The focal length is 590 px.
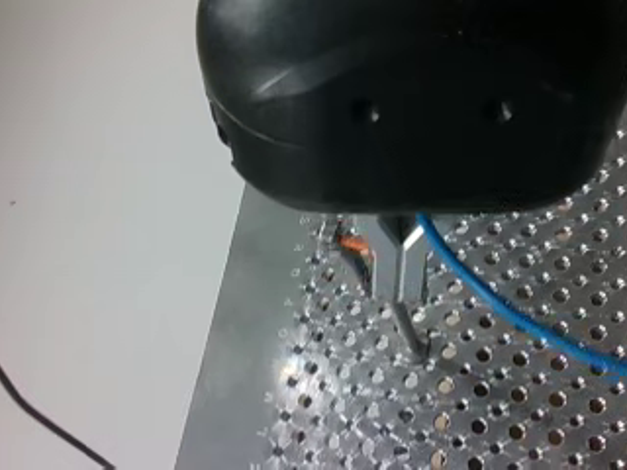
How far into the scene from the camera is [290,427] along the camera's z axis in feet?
1.130

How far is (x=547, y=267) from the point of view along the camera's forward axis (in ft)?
1.122

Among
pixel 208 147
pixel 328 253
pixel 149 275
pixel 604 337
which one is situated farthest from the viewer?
pixel 208 147

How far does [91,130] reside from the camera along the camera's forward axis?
48.9 centimetres

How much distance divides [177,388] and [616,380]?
255 millimetres

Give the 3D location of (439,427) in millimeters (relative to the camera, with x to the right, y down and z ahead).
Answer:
(70, 107, 325)

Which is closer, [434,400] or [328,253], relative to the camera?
[434,400]

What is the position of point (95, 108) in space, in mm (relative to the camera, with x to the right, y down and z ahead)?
(-176, -102, 498)

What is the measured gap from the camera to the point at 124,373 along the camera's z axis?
390 millimetres

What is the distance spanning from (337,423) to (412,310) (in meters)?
0.079

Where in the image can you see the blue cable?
(557, 343)

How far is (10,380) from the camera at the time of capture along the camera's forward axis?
0.409 metres

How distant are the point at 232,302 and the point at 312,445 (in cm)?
10.5

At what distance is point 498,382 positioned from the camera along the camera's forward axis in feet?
1.062

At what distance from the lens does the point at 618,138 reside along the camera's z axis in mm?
364

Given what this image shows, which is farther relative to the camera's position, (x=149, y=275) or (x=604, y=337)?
(x=149, y=275)

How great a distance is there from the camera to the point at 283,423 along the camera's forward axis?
34.6 cm

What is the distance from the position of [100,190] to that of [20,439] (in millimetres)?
180
